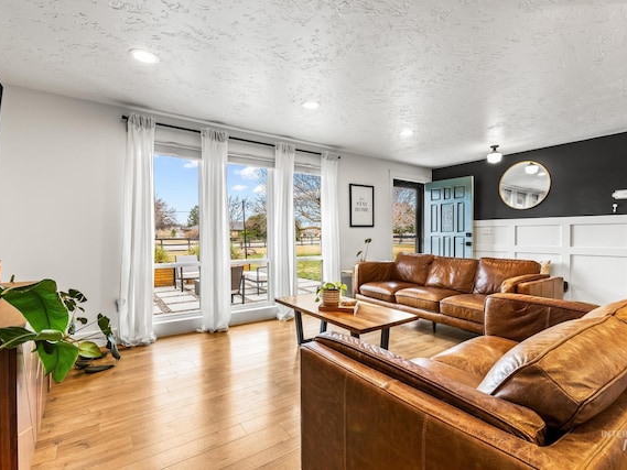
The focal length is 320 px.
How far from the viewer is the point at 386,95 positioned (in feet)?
9.58

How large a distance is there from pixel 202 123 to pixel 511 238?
15.6ft

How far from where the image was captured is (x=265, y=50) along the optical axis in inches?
88.0

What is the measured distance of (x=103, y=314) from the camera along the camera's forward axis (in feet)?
10.7

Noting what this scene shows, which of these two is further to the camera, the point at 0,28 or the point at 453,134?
the point at 453,134

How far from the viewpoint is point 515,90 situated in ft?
9.09

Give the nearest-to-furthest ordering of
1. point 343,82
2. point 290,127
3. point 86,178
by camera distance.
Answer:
point 343,82
point 86,178
point 290,127

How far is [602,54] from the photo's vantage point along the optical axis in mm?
2165

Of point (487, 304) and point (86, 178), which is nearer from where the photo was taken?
point (487, 304)

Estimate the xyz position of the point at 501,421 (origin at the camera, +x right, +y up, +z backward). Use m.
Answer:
(0.44, -0.43, -0.74)

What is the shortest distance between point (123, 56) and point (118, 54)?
0.04 m

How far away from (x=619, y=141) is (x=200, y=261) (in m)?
5.41

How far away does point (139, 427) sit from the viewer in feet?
6.48

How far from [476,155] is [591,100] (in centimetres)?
219

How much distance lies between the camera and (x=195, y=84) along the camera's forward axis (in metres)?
2.78

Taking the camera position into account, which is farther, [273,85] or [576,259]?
[576,259]

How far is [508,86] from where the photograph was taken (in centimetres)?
269

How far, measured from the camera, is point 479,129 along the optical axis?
3.84 meters

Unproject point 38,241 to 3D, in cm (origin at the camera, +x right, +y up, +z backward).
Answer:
(-244, -6, -300)

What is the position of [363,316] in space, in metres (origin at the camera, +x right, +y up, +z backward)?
(0.41, -0.66, -2.60)

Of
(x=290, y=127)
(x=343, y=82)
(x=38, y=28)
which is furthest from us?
(x=290, y=127)

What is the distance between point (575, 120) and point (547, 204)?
4.84 ft

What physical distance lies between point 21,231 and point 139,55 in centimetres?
189
